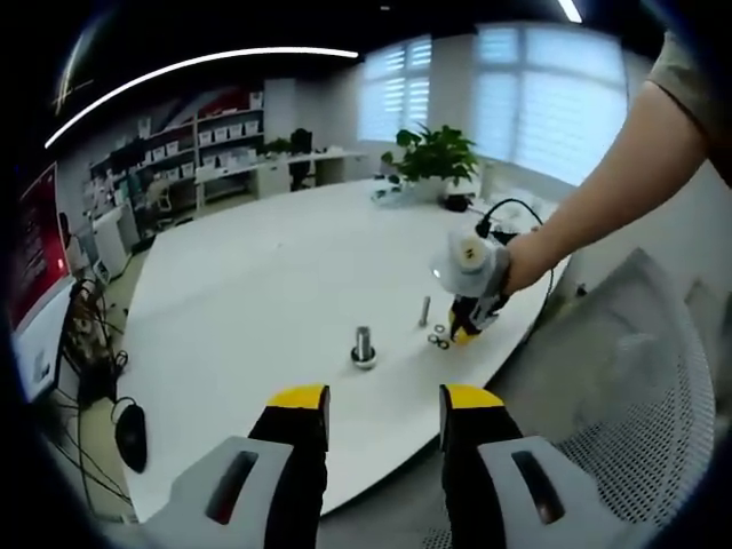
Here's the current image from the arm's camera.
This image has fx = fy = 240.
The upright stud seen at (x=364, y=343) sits 1.0ft from the camera.
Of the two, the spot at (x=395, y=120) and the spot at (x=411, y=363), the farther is the spot at (x=395, y=120).
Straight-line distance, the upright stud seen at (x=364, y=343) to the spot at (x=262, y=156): 11.5ft.
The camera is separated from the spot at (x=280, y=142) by 9.1ft.
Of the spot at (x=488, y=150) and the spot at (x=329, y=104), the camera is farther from the spot at (x=329, y=104).
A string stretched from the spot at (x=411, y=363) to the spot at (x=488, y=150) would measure 8.8ft.
